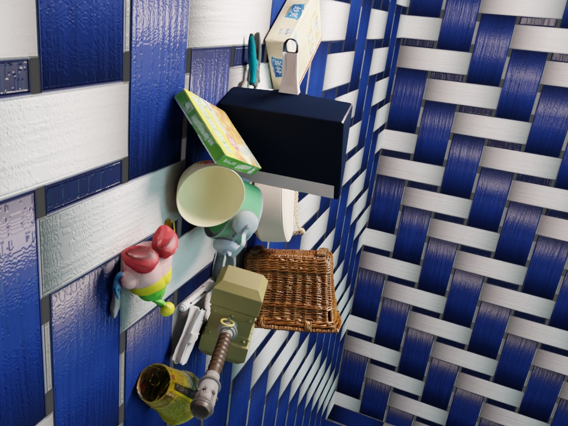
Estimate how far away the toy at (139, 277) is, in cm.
82.9
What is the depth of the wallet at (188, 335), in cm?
107.2
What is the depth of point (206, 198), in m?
0.898
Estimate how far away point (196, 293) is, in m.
1.088
